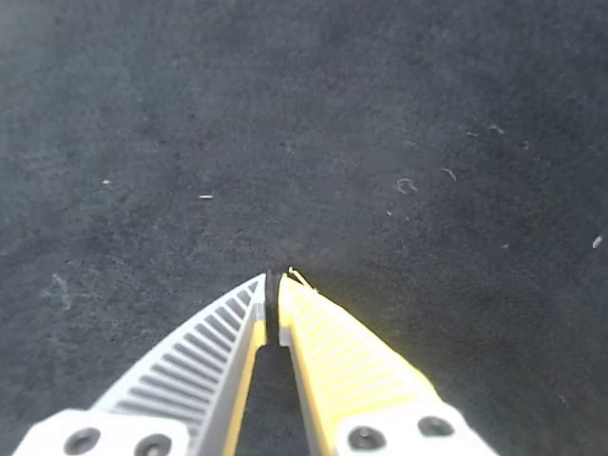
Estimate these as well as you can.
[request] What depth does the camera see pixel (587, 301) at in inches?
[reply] 5.2
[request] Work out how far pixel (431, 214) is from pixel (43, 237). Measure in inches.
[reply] 4.4
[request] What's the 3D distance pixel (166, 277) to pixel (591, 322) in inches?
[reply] 5.2
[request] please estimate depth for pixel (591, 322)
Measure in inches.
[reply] 5.3
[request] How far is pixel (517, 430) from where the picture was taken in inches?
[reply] 5.6
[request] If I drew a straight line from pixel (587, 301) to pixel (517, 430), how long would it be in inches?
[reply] 1.9
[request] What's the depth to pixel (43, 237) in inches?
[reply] 4.9
